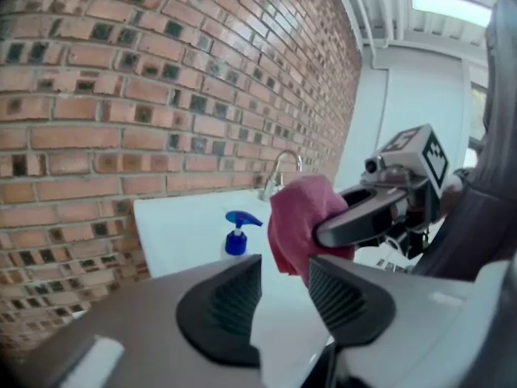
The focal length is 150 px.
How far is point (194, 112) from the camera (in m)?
0.37
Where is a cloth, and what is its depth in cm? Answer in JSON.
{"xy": [299, 224], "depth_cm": 13.7}
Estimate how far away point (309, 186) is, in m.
0.15
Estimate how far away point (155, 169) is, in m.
0.34
